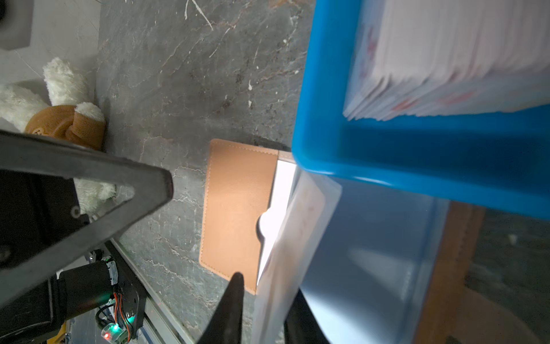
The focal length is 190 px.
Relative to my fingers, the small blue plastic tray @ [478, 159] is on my right.
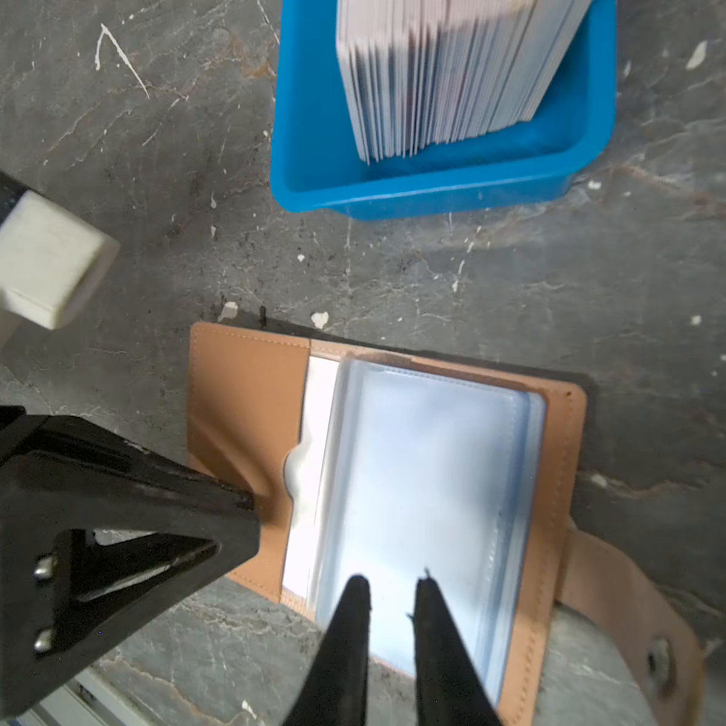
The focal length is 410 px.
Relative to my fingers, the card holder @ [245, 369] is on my left.
